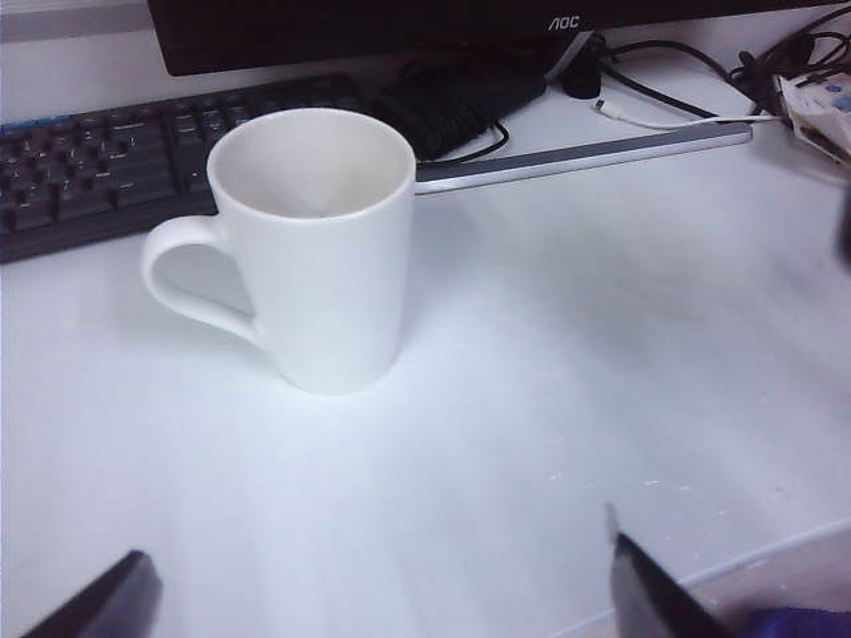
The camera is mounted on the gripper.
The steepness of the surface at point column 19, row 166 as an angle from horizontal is 2 degrees.
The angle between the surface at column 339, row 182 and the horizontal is 86 degrees.
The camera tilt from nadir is 42 degrees.
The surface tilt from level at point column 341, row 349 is 87 degrees.
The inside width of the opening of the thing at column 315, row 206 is 7.8 centimeters.
